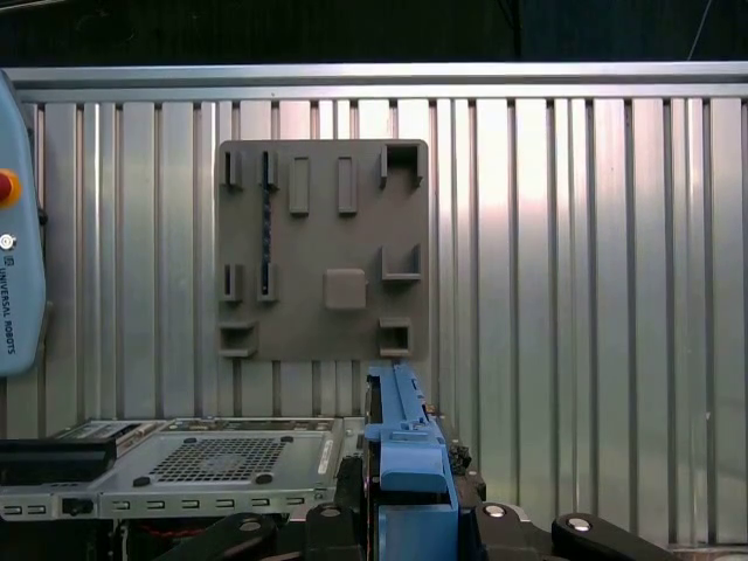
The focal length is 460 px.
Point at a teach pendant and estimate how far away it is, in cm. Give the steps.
Position in the image: (18, 269)
Endpoints: (23, 118), (23, 372)
Span in the image = 372 - 118 = 254 px
Real span ≈ 23.7 cm
Depth = focal length × real span / span in the image = 460 × 23.7 / 254 = 42.9 cm
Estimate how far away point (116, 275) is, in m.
0.460
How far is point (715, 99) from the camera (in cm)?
46.3
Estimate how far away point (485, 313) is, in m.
0.462
